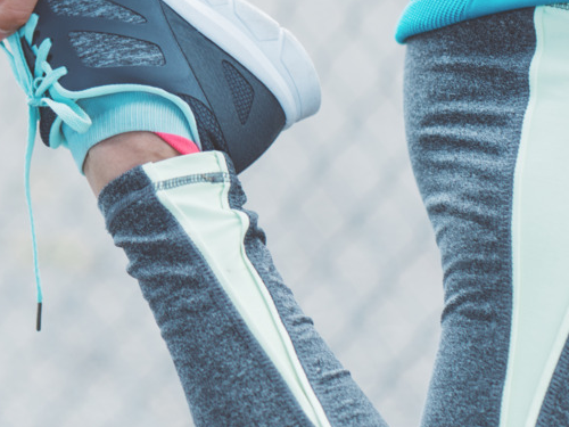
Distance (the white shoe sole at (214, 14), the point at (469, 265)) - 25.1cm
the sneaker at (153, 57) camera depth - 96.8cm
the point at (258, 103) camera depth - 99.8cm
